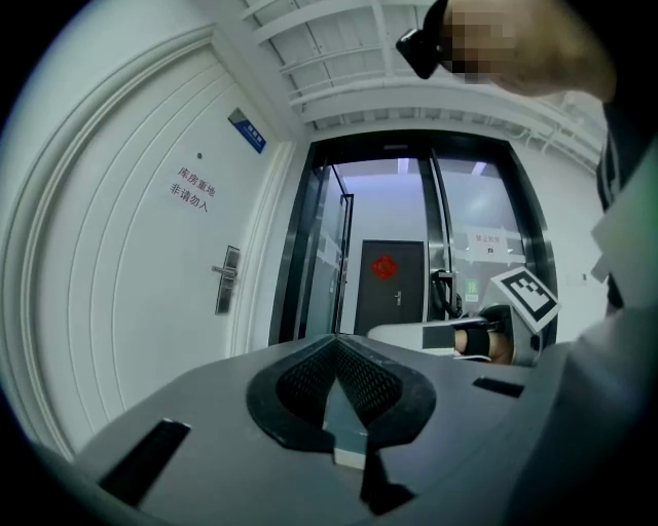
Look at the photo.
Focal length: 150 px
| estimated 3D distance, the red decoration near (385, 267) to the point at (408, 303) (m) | 0.93 |
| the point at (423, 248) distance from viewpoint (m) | 3.21 |
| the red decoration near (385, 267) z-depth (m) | 3.36 |
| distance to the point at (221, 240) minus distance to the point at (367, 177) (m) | -3.47 |
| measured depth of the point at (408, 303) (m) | 2.99 |
